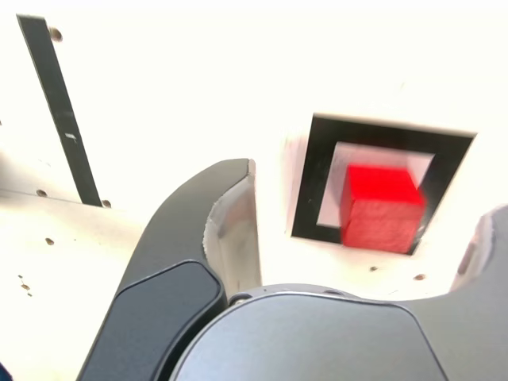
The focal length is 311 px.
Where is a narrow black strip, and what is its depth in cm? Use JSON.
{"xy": [59, 107], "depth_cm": 22.5}
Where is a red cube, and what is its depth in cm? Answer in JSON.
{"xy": [381, 208], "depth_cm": 17.9}
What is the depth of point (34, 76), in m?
0.214
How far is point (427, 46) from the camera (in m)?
0.163
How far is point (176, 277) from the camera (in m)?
0.070
